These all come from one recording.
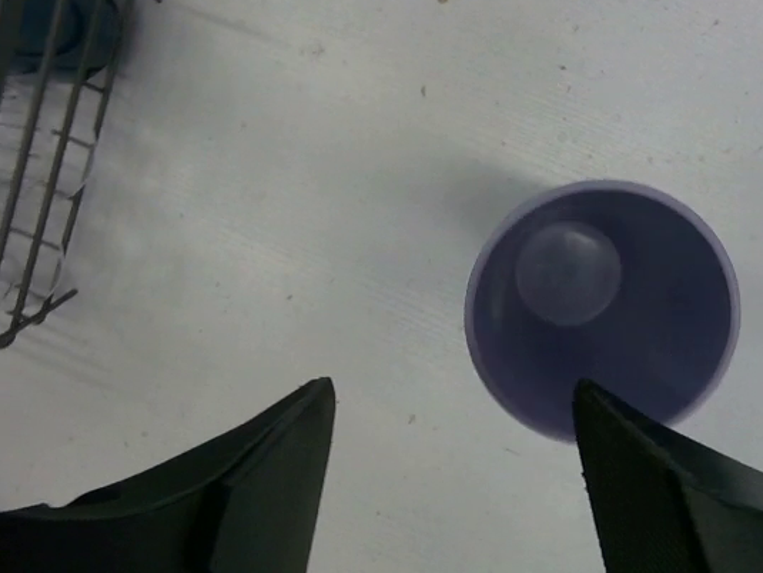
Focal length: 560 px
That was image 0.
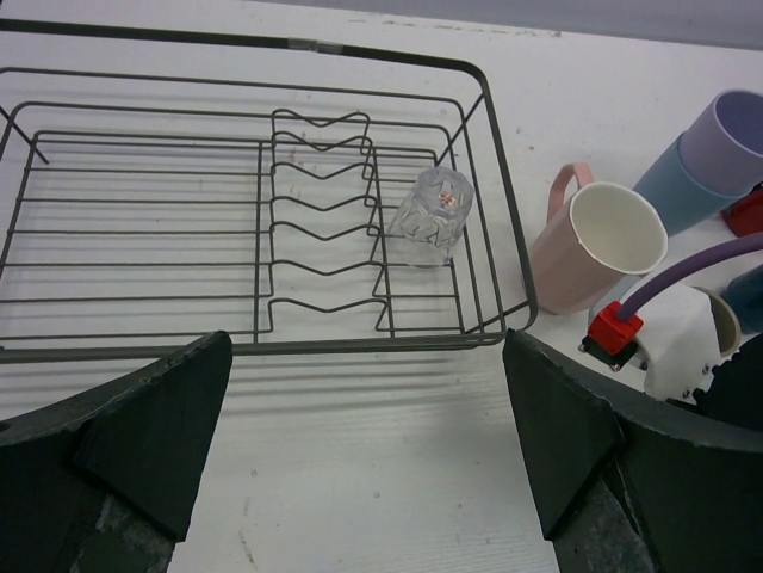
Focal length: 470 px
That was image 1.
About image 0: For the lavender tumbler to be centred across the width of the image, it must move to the left.
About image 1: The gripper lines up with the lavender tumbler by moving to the right.
